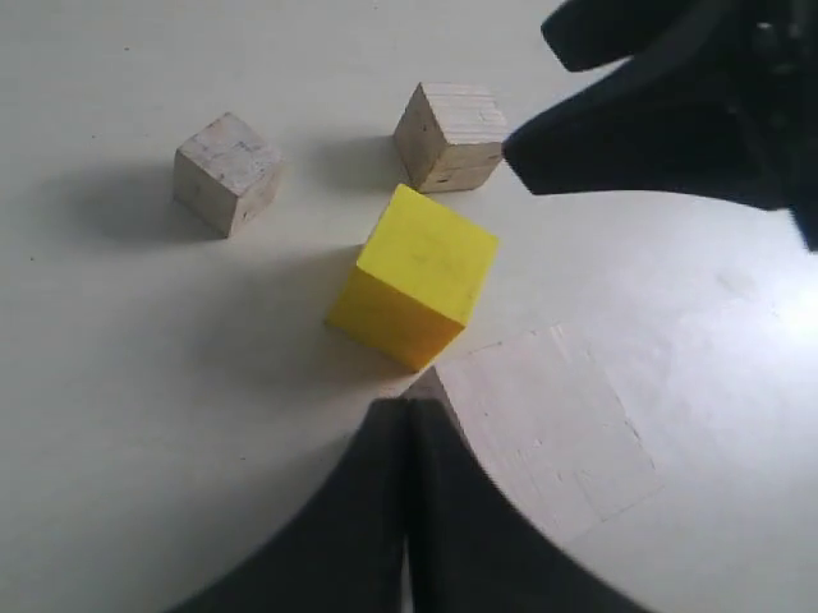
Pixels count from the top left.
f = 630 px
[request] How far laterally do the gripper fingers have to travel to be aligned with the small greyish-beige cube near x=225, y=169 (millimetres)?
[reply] left by 91
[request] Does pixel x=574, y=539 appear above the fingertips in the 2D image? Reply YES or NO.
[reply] NO.
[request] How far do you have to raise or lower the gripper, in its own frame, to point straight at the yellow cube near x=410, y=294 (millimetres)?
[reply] down by 35
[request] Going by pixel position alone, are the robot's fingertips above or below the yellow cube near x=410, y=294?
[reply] Below.
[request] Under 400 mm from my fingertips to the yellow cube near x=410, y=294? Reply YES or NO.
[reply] YES.
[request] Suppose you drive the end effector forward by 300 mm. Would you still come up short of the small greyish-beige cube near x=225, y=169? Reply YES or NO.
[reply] NO.
